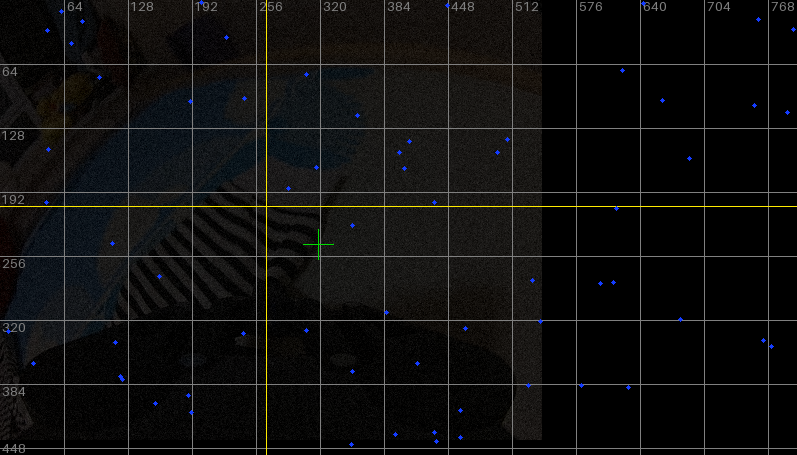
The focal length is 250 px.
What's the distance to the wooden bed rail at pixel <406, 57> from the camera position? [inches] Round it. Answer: 11 inches.
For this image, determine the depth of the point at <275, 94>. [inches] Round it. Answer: 14 inches.
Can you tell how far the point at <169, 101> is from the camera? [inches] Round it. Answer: 25 inches.
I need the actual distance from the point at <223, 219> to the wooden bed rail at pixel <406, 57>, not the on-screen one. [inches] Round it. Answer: 14 inches.
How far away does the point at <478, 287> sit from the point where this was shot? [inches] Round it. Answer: 5 inches.
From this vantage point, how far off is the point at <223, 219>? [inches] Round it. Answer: 9 inches.
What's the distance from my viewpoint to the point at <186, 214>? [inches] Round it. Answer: 11 inches.
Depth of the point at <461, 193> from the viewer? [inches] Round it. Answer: 6 inches.
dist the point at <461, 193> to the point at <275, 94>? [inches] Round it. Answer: 12 inches.
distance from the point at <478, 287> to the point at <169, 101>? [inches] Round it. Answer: 31 inches.
